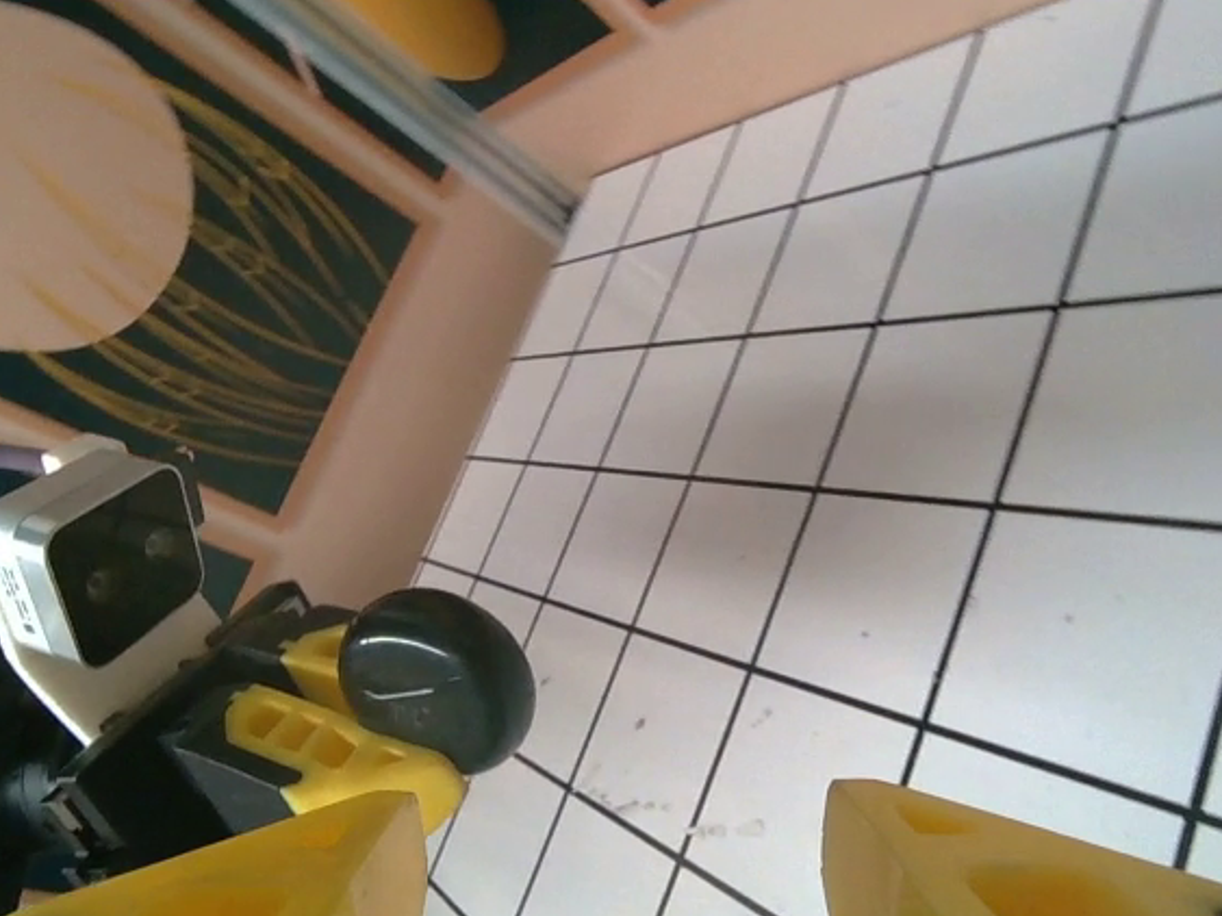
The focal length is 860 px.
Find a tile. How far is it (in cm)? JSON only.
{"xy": [1095, 637], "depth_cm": 32.0}
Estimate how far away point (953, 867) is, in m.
0.069
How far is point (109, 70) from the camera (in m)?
0.662
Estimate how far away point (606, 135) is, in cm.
75.6
